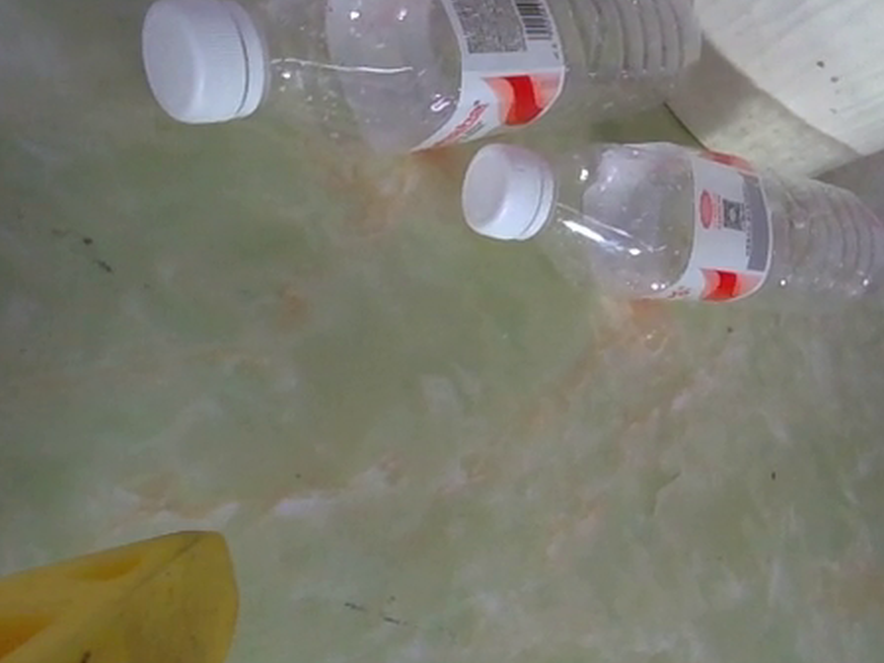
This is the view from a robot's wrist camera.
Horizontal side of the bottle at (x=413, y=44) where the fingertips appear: right
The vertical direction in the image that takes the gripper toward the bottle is up.
